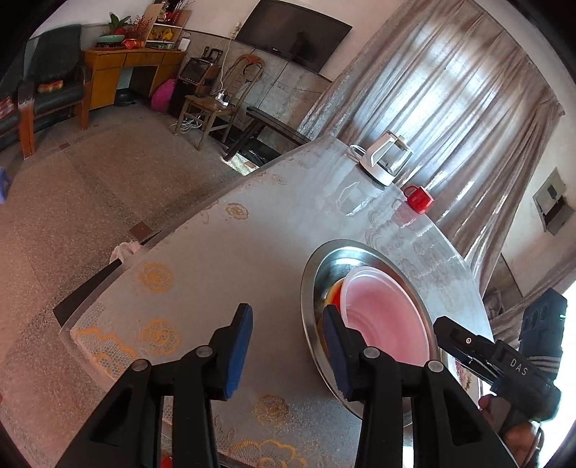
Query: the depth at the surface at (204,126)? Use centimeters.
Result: 176.1 cm
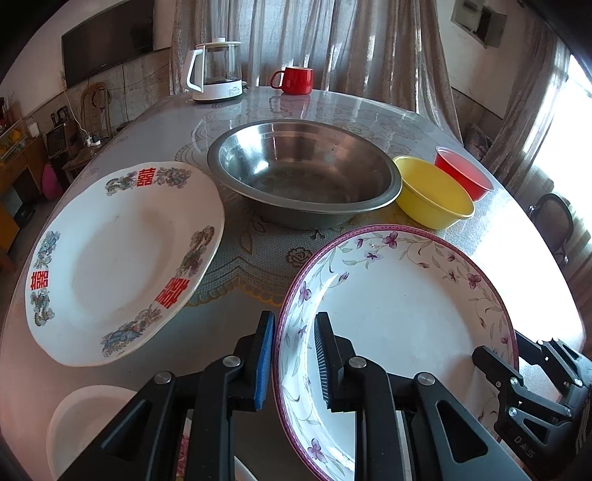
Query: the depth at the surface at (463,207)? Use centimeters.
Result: 21.4 cm
